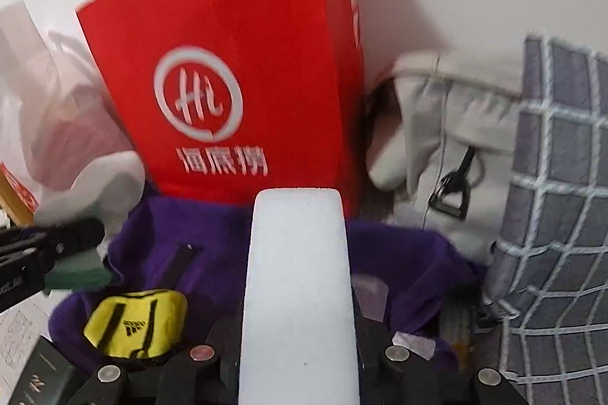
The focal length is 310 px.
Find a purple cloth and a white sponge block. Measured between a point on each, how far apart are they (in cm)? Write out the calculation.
Purple cloth: pixel (419, 265), depth ~ 23.6 cm
White sponge block: pixel (297, 396), depth ~ 6.7 cm
Offset across the image ~ 9.8 cm
Depth offset = 23.6 - 6.7 = 16.9 cm
Distance = sqrt(offset across the image**2 + depth offset**2) = sqrt(9.8**2 + 16.9**2) = 19.5 cm
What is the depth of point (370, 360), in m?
0.077
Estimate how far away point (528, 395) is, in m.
0.147
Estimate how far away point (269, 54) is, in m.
0.188
